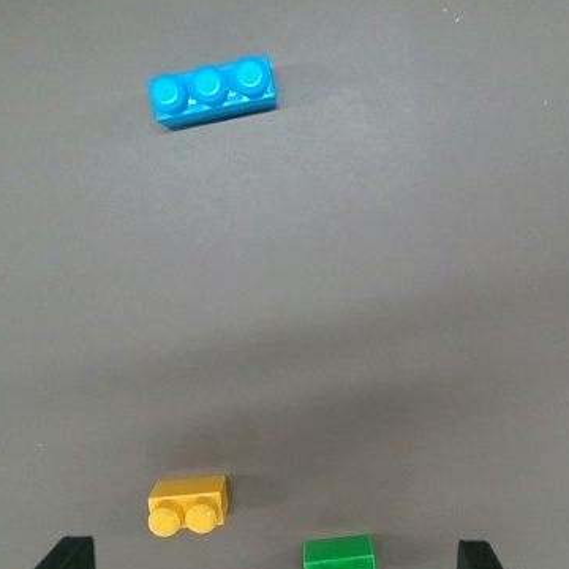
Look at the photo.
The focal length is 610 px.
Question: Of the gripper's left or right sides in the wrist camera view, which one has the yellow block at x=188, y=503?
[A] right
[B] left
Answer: B

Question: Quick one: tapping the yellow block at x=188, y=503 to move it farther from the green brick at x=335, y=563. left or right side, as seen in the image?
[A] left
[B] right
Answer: B

